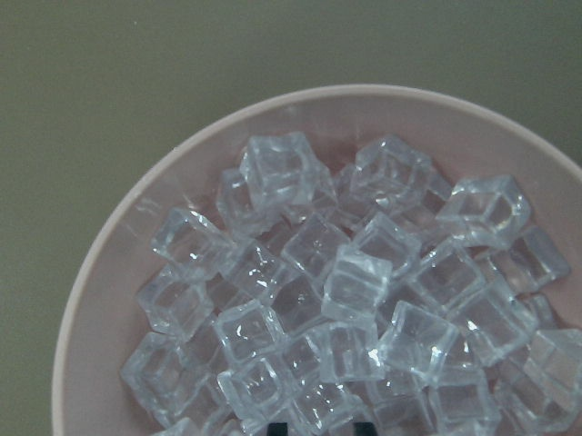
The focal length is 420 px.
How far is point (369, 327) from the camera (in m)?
0.18
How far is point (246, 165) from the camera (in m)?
0.17
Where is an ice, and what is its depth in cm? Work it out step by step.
Position in the image: (486, 213)
Opposite edges: (463, 243), (509, 176)
Apparent size = √((509 - 463)² + (243 - 176)²) = 81 px
Physical size ≈ 3.2 cm
Distance = focal length × physical size / apparent size = 420 × 3.2 / 81 = 16.6 cm
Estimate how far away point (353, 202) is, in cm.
18.5
